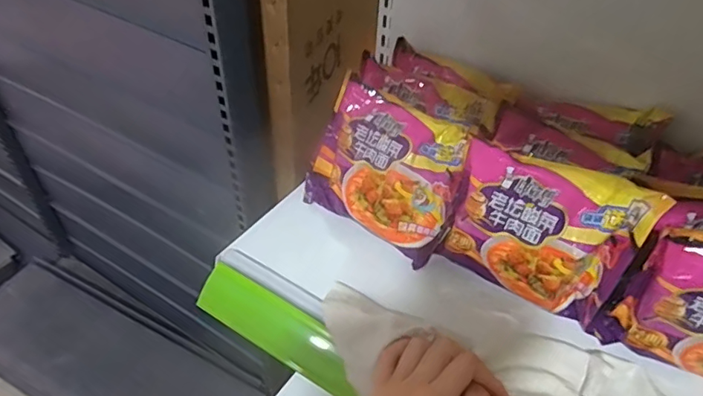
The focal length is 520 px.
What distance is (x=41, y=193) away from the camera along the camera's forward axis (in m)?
1.602

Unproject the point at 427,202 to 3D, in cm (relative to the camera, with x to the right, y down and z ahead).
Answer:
(7.3, 0.5, 50.4)

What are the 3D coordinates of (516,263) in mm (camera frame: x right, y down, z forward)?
(148, 59, 470)

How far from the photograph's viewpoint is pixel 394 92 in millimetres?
563

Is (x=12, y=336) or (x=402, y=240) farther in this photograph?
(x=12, y=336)

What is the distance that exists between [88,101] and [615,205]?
1531mm

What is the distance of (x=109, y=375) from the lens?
1.403 metres

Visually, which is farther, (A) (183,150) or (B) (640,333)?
(A) (183,150)

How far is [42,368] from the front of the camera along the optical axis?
4.551 feet

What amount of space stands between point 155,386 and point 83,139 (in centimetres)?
76.7

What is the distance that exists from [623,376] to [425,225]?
21.0 centimetres

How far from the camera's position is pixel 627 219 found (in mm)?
430

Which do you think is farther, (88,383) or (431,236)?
(88,383)

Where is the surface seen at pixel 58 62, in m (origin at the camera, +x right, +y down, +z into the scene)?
(-0.810, -0.375, 1.448)

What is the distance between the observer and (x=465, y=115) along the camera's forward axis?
51.9 centimetres

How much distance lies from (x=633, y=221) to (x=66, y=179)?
163.5 centimetres

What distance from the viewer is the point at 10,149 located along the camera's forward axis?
1470 mm

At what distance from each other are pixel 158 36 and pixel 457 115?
1.337m

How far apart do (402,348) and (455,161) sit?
18.4 cm

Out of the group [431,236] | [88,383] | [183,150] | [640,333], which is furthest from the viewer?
[183,150]

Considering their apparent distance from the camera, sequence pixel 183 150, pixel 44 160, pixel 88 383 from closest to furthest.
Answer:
1. pixel 88 383
2. pixel 44 160
3. pixel 183 150

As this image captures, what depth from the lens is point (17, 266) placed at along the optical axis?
166.7 centimetres

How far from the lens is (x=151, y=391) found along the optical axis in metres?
1.375
